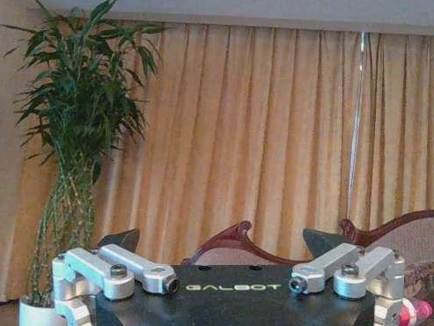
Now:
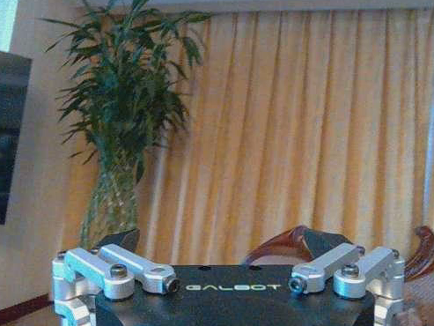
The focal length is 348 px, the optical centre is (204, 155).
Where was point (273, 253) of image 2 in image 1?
[221, 246]
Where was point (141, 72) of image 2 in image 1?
[99, 78]
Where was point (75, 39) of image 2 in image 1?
[33, 44]
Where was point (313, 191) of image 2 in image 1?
[256, 190]
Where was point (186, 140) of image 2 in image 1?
[140, 143]
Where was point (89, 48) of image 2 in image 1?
[47, 54]
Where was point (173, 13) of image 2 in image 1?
[125, 21]
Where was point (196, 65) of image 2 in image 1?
[151, 73]
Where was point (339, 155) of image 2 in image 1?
[279, 158]
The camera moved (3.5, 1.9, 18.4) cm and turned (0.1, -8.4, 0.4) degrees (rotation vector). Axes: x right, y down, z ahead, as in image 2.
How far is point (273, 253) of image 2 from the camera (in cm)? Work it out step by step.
Same point in image 1: (221, 246)
Lens distortion: small
Corrected for the turn = (221, 246) rotated by (-0.1, 8.4, -0.4) degrees = (274, 248)
Parallax in y = 248 - 253 = -5 px, too small to triangulate
Estimated depth ≈ 176.9 cm
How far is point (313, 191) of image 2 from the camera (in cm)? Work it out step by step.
Same point in image 1: (256, 190)
Lens distortion: small
Corrected for the turn = (256, 190) rotated by (-0.1, 8.4, -0.4) degrees = (310, 191)
Parallax in x = 310 - 313 = -3 px, too small to triangulate
Estimated depth ≈ 225.3 cm
